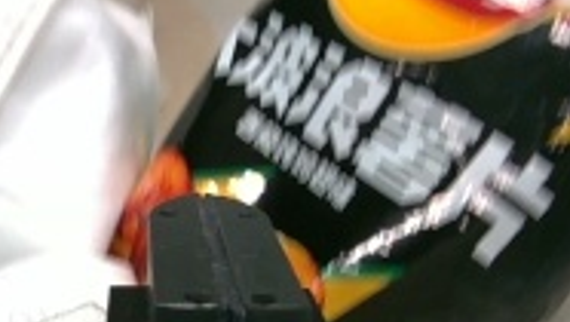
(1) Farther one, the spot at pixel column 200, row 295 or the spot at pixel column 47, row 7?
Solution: the spot at pixel column 47, row 7
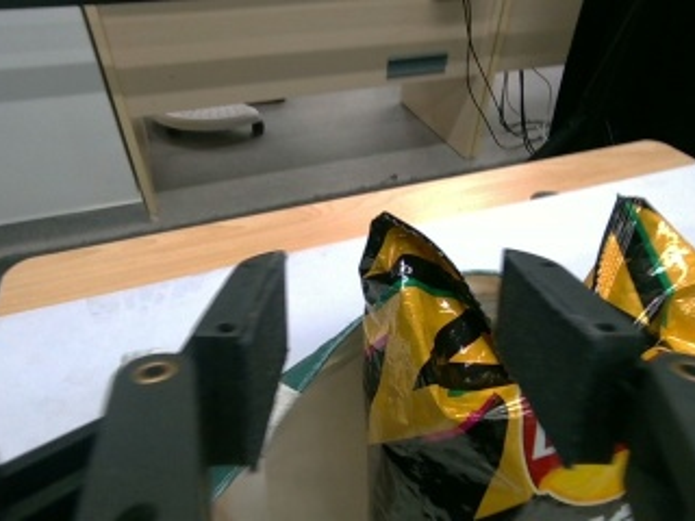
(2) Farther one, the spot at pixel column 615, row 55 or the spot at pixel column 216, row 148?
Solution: the spot at pixel column 216, row 148
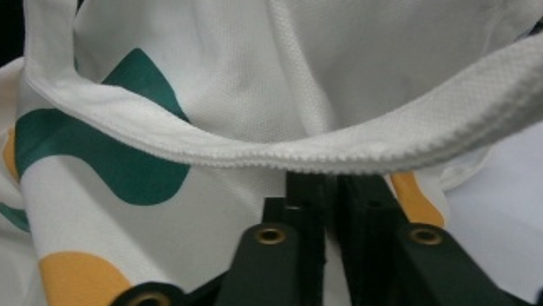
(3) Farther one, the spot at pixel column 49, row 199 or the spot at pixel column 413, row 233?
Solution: the spot at pixel column 49, row 199
